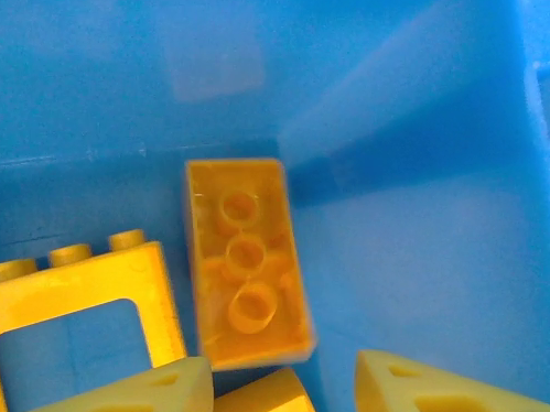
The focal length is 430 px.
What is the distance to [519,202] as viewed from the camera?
7.3 cm

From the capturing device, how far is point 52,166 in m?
0.14

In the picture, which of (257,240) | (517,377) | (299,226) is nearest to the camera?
(517,377)

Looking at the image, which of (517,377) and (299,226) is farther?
(299,226)

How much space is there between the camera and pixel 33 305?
12.9 cm

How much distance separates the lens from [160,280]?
0.424 feet

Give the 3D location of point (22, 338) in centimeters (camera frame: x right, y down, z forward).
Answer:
(-7.9, 4.2, 13.4)

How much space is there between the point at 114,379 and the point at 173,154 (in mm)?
78

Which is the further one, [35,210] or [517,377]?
[35,210]

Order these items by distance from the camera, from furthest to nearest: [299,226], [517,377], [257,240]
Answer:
[299,226]
[257,240]
[517,377]

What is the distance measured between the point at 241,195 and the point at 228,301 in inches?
1.28

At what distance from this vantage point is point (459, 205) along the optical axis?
0.09m

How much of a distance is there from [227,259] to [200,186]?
24mm

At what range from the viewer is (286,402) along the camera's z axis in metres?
0.14

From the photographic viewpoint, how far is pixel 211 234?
0.13m

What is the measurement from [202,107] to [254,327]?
65mm

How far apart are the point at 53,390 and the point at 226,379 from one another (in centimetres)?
5.5

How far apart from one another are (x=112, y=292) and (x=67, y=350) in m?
0.03

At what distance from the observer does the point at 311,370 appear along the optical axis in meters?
0.16

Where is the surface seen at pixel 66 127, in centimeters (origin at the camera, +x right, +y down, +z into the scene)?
(-5.8, -2.2, 12.0)

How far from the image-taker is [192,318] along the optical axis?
150 millimetres

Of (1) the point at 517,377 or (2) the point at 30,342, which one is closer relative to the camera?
(1) the point at 517,377

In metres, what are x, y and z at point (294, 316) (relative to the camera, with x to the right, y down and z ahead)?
(0.006, 0.034, 0.131)
